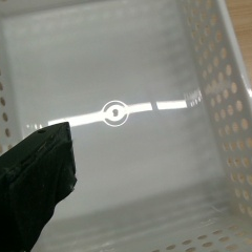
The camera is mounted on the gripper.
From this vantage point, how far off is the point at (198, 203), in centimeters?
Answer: The depth is 22.2 cm.
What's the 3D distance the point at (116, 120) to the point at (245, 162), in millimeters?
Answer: Close to 131 mm.
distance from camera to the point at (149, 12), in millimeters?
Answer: The camera is 255 mm from the point at (149, 12).
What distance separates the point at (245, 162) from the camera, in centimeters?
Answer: The camera is 17.7 cm from the point at (245, 162).
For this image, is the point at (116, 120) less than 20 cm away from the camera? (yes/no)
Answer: no
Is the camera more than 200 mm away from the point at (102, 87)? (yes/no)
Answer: yes
